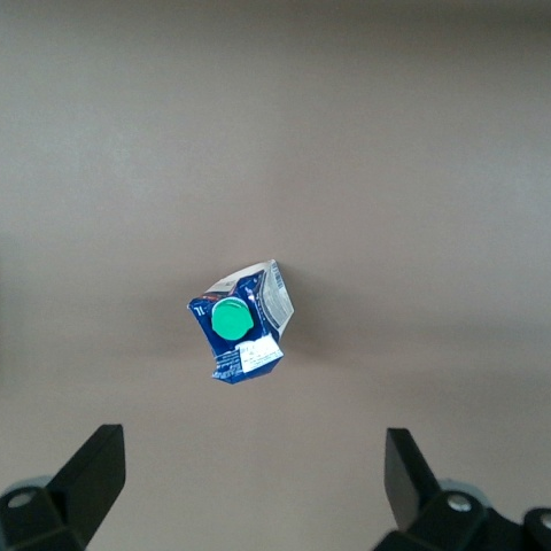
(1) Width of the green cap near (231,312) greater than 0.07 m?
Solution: nope
